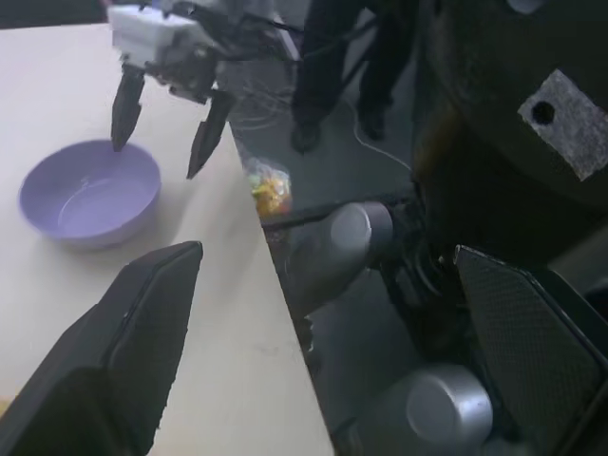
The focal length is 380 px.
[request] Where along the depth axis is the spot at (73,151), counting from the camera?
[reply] Maybe 38.5 cm.
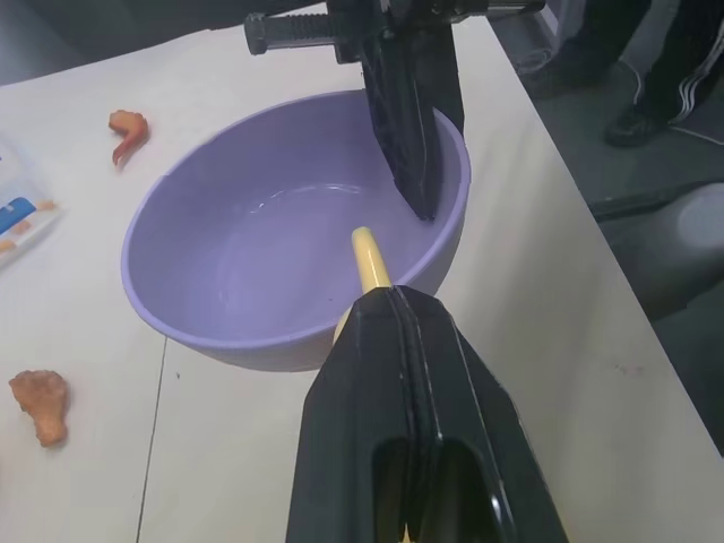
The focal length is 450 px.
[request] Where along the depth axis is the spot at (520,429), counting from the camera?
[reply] Maybe 6.0 cm.
